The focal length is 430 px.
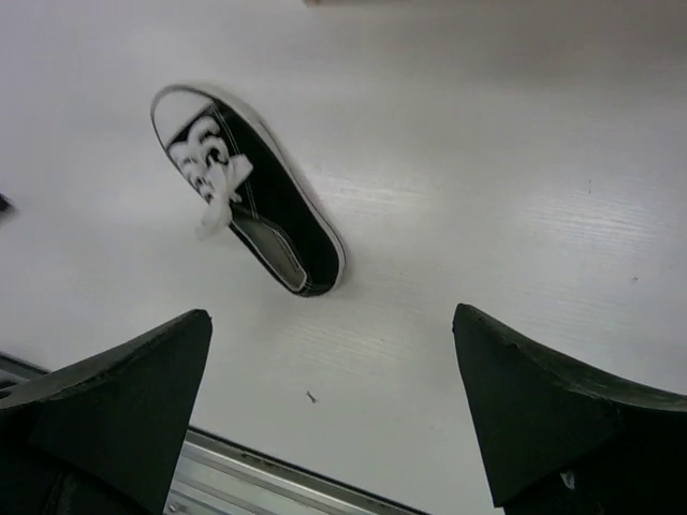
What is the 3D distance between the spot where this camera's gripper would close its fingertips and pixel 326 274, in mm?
219

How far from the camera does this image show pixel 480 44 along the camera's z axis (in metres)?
0.348

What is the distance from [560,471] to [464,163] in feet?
1.018

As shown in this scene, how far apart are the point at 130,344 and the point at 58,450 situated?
0.037 m

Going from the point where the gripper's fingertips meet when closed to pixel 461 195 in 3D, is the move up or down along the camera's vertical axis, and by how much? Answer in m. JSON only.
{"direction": "up", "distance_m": 0.074}

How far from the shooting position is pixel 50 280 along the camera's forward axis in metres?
0.504

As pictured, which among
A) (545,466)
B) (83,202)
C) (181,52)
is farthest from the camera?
(83,202)

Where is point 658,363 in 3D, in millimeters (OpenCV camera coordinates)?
(237, 78, 318)

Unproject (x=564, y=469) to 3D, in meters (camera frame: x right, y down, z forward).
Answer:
(0.039, 0.037, 0.074)

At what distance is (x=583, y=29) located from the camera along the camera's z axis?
12.77 inches

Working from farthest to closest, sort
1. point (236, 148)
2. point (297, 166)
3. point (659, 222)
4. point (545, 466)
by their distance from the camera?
point (297, 166), point (236, 148), point (659, 222), point (545, 466)

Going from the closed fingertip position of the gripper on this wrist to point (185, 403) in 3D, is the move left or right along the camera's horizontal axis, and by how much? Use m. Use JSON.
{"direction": "left", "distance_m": 0.042}

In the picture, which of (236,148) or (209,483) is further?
(209,483)

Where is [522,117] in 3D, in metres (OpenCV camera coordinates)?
(0.143, -0.116, 0.340)

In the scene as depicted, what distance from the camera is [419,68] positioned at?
36.4 cm

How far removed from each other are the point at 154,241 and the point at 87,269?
0.101m

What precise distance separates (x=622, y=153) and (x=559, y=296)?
118 mm

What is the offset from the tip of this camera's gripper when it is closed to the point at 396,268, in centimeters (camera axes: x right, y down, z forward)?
(5.0, -1.2, 22.8)

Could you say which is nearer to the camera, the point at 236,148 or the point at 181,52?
the point at 236,148

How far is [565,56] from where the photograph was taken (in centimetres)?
32.9

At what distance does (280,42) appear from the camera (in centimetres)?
40.2

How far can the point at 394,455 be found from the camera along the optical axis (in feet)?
1.259

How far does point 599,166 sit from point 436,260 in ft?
0.474

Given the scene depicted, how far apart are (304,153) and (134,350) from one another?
32.3 centimetres

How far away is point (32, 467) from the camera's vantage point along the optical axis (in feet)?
0.214

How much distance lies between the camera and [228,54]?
16.54 inches
